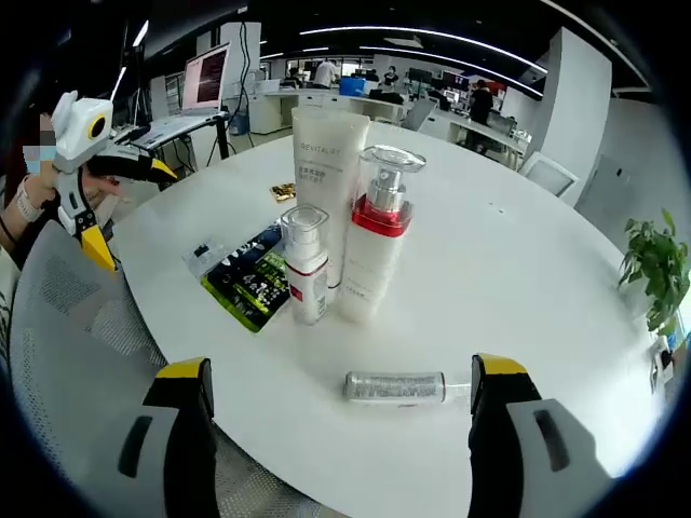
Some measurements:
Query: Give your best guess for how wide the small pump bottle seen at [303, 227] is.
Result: 0.030m, roughly.
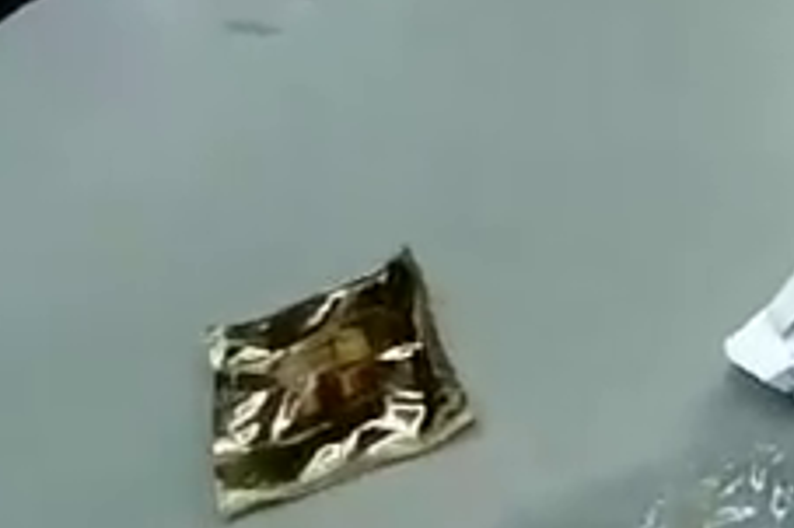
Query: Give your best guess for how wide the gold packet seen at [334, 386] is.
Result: 0.062m, roughly.
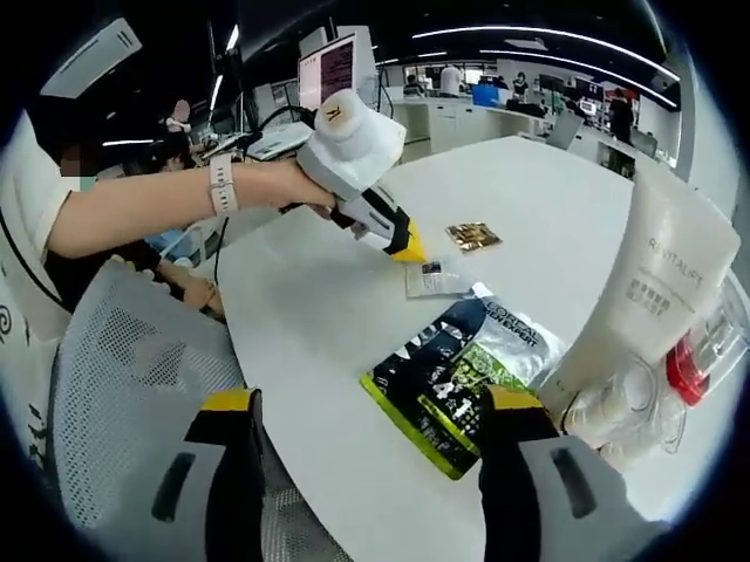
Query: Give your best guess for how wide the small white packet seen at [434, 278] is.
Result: 0.065m, roughly.
